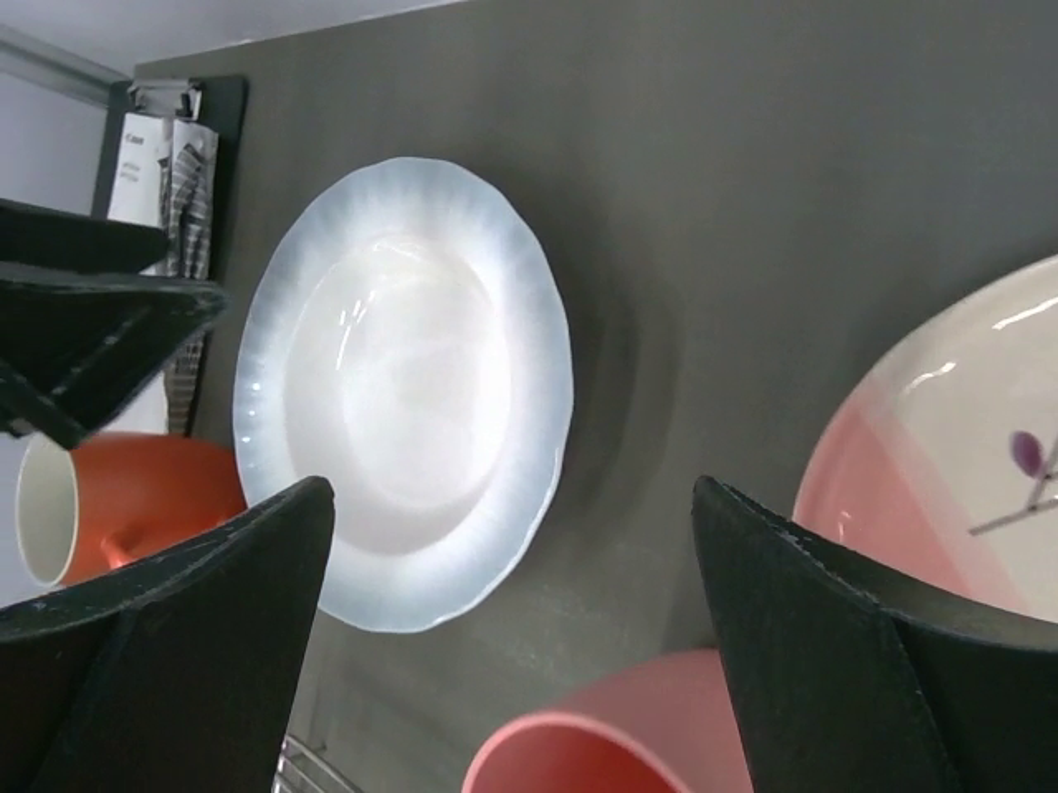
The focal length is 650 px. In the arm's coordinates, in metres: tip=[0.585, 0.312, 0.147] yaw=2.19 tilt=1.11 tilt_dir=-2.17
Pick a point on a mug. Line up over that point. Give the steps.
Mug: at (104, 504)
Spot straight below the gripper: (692, 487)
Gap right in the picture ≈ -0.275 m
Gap up in the picture ≈ -0.010 m
Picture right, in the arm's axes = (cos(yaw), sin(yaw)) = (cos(2.19), sin(2.19)) = (-0.580, 0.814)
Picture up, in the arm's axes = (-sin(yaw), cos(yaw)) = (-0.814, -0.580)
Move = gap right × picture right + gap up × picture up = -0.275 × (-0.580, 0.814) + (-0.010) × (-0.814, -0.580) = (0.168, -0.218) m
New position = tip + move = (0.585, 0.312) + (0.168, -0.218) = (0.753, 0.094) m
Length of the move = √(0.168² + (-0.218)²) = 0.275 m
Already lined up (within 0.02 m)? 0.275 ≥ 0.02, so no
